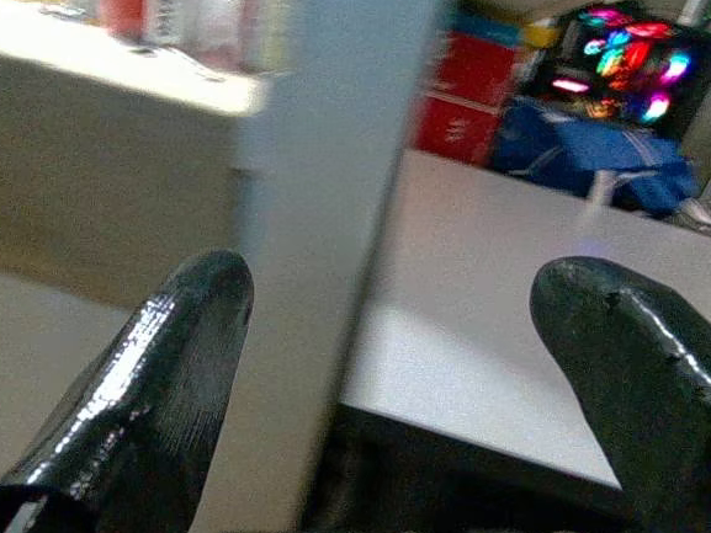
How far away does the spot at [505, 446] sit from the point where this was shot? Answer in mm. It's 238 mm away.
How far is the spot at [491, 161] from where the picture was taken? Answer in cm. The camera is 90.4 cm from the spot at [491, 161].
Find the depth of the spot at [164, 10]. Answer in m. Its depth is about 0.619 m.
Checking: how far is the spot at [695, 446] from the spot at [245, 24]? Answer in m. They're about 0.715 m apart.
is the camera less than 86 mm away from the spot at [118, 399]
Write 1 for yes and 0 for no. 1
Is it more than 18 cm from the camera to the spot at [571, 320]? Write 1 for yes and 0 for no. 0
